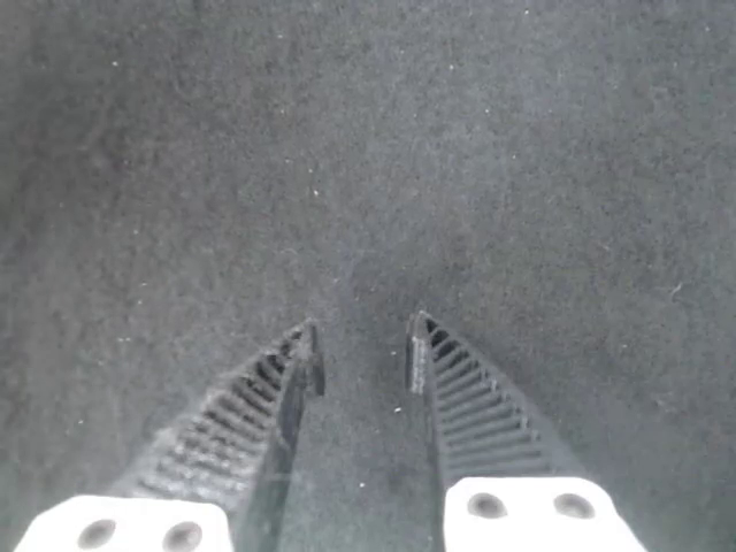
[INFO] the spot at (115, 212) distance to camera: 14.4 centimeters.
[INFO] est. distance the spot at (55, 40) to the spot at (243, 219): 7.3 centimeters.
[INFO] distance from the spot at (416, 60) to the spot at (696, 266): 9.1 centimeters.
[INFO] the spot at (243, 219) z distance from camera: 14.3 centimeters.
